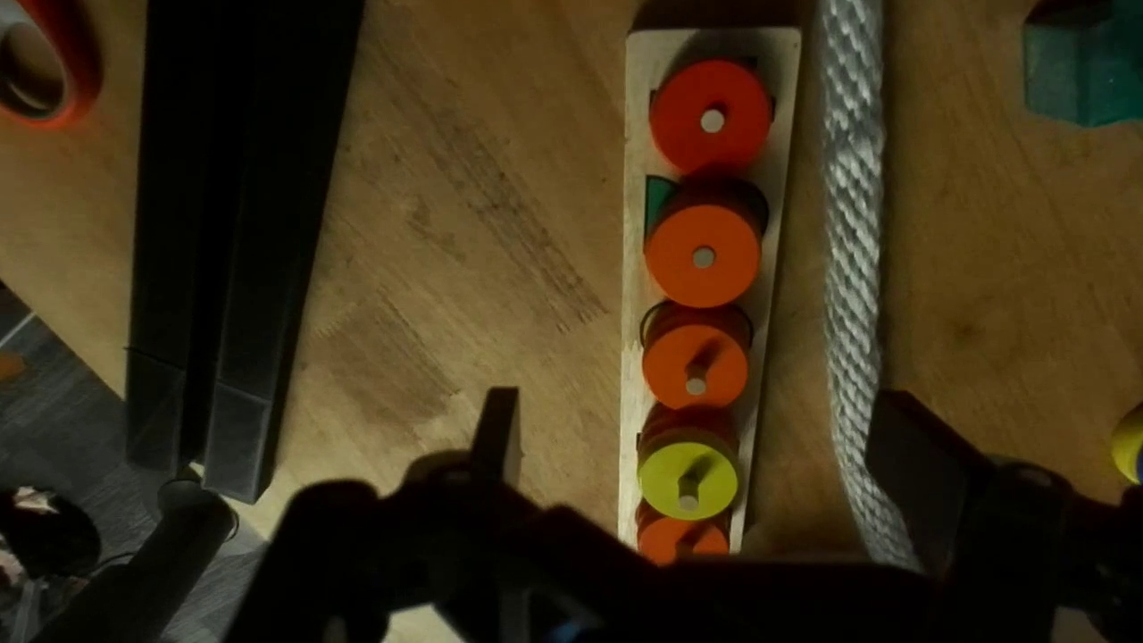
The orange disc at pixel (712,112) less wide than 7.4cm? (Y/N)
Y

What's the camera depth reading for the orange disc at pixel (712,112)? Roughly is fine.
20cm

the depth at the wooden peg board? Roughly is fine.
20cm

